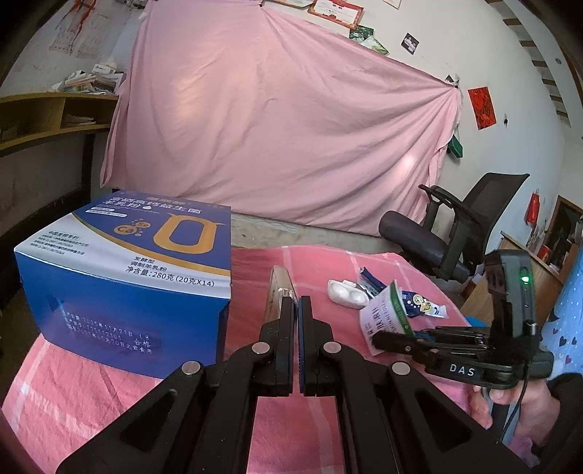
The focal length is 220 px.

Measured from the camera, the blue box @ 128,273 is 8.5 centimeters away.
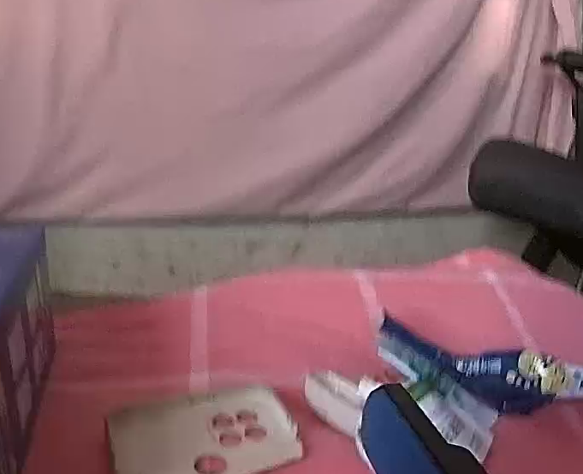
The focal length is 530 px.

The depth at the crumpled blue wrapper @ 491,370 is 26.4 centimeters.
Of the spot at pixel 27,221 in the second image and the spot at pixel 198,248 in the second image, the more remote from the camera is the spot at pixel 198,248 in the second image.
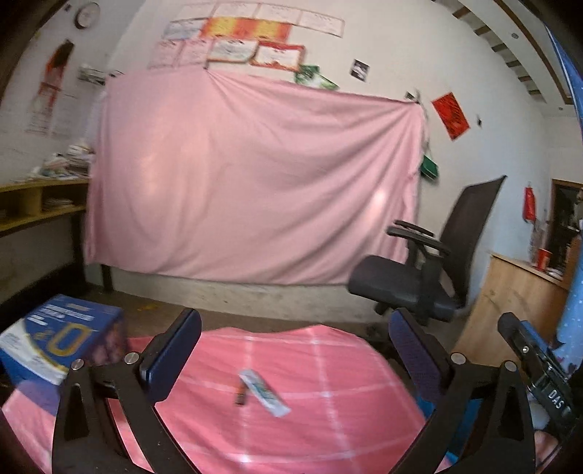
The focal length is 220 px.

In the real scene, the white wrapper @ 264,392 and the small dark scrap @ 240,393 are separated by 2.8 centimeters, point to point.
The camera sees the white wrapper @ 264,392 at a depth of 22.9 centimeters.
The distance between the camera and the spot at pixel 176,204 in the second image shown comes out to 113.4 centimeters.
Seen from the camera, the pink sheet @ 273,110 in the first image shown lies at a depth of 91.5 centimeters.
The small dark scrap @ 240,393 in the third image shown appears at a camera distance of 22.2 centimeters.
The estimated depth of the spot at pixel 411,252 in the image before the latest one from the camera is 134.4 centimeters.
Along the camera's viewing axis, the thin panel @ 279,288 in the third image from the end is 13.1 centimeters out.
